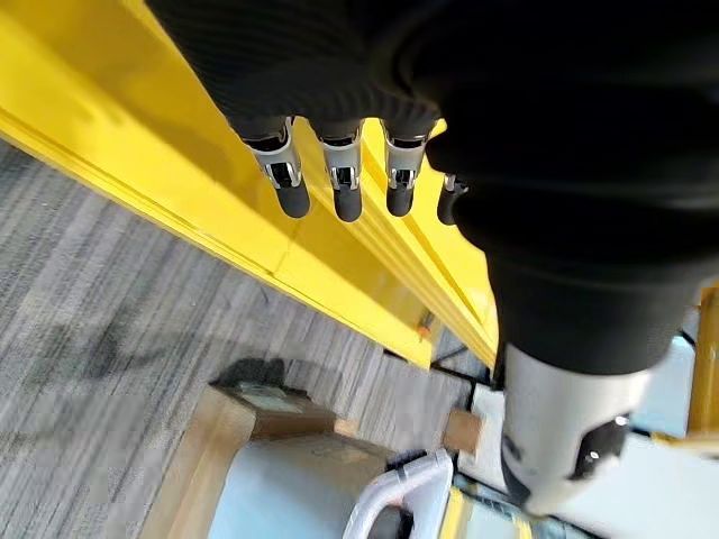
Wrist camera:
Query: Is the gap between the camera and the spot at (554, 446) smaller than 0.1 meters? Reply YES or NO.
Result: YES
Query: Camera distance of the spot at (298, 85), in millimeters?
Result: Somewhere near 74 millimeters.
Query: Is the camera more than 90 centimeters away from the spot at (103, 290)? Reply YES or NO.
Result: NO
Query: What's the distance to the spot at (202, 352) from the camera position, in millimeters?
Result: Roughly 697 millimeters.
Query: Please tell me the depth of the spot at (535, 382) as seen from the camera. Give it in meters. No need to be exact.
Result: That's 0.07 meters.
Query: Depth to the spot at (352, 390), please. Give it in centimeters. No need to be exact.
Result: Roughly 110 centimeters.
